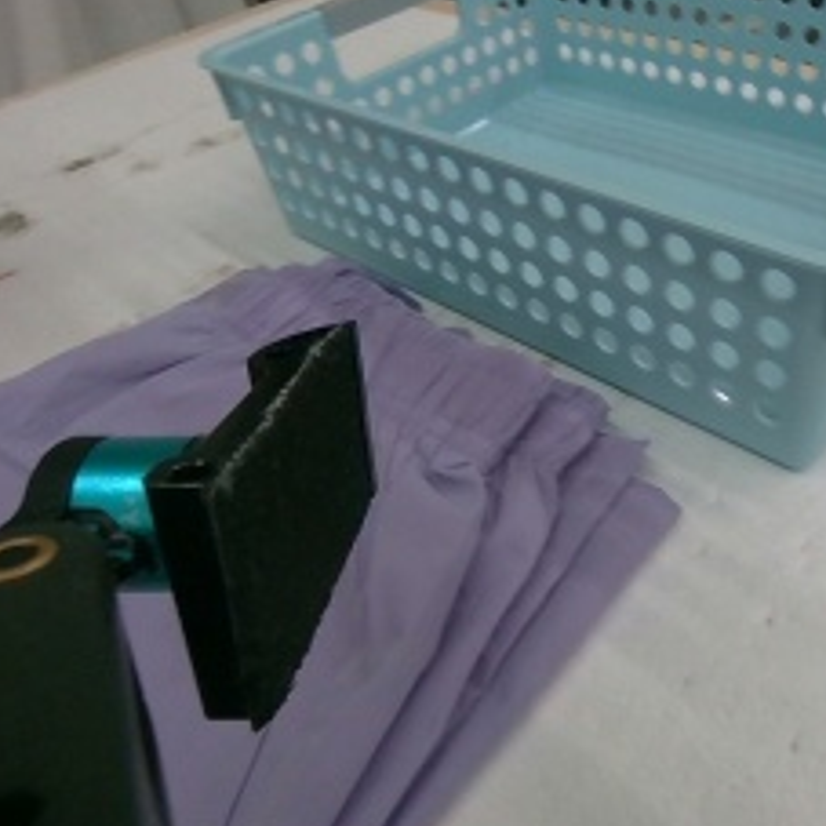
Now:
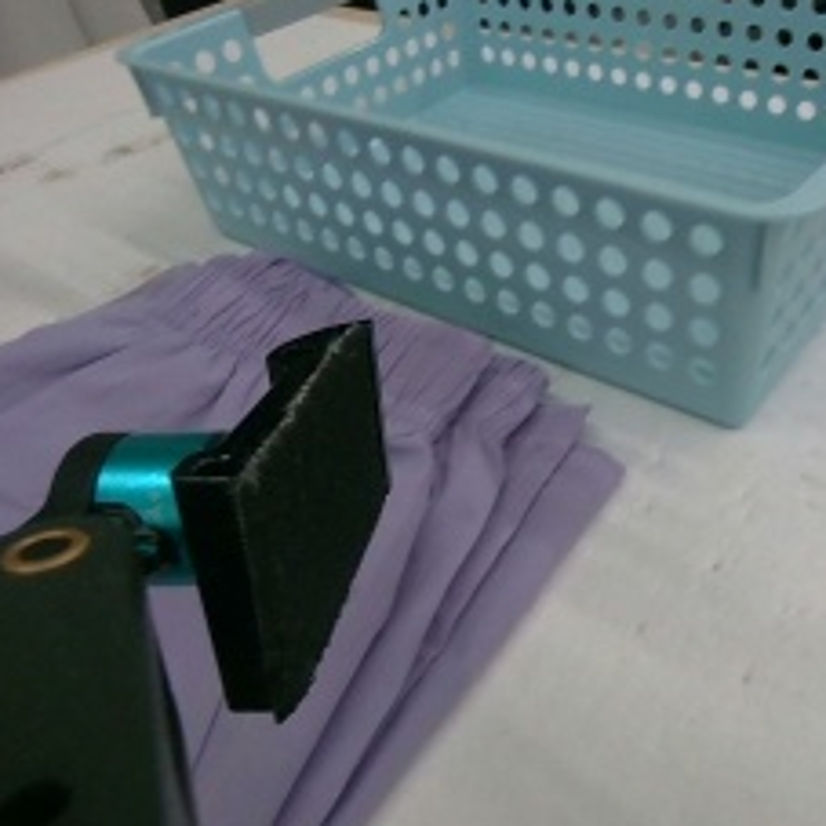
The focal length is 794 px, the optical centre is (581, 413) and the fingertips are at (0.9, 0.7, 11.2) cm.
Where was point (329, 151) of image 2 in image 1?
[398, 164]
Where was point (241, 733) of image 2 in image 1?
[287, 763]
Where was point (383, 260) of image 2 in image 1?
[449, 273]
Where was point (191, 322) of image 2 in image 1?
[258, 332]
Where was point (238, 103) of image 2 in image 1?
[311, 112]
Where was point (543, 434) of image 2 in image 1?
[599, 468]
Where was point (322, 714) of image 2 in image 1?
[366, 749]
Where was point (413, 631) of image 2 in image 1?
[458, 670]
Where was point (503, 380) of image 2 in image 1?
[562, 409]
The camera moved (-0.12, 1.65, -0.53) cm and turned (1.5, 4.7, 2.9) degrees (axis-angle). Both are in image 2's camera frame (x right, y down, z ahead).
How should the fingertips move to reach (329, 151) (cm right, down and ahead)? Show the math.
Same point in image 1: (398, 164)
Lens distortion: small
With the camera's turn undone = (398, 164) rotated by (-1.5, -4.7, -2.9) degrees = (318, 193)
Shift in y = 193 - 151 = 42 px
Pixels from centre = 193 - 413 = -220 px
Depth = (focal length * move down - pixels from centre * move ahead) / shift = (794 * 1.65 - (-220) * (-0.53)) / 42 = (1310.1 - 116.6) / 42 = 1193.5 / 42 = 28.4 cm
Right of the camera = (x - centre x) * depth / focal length = (329 - 581) * 28.4 / 794 = -9.0 cm
Down from the camera = (y - centre y) * depth / focal length = (151 - 413) * 28.4 / 794 = -9.4 cm
From the fingertips = (right, down, depth) - fingertips = (-9.0, -9.4, 28.4) - (0.9, 0.7, 11.2) = (-9.9, -10.1, 17.2) cm
Is that point where the fingertips would close? no
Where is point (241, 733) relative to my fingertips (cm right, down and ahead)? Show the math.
Same point in image 1: (287, 763)
Lens distortion: small
With the camera's turn undone = (287, 763) rotated by (-1.5, -4.7, -2.9) degrees = (226, 818)
Shift in y = 818 - 733 = 85 px
Pixels from centre = 818 - 413 = 405 px
Depth = (focal length * move down - pixels from centre * move ahead) / shift = (794 * 1.65 - 405 * (-0.53)) / 85 = (1310.1 - (-214.65)) / 85 = 1524.75 / 85 = 17.9 cm
Right of the camera = (x - centre x) * depth / focal length = (241 - 581) * 17.9 / 794 = -7.7 cm
Down from the camera = (y - centre y) * depth / focal length = (733 - 413) * 17.9 / 794 = 7.2 cm
From the fingertips = (right, down, depth) - fingertips = (-7.7, 7.2, 17.9) - (0.9, 0.7, 11.2) = (-8.6, 6.5, 6.7) cm
Is that point where the fingertips would close? no
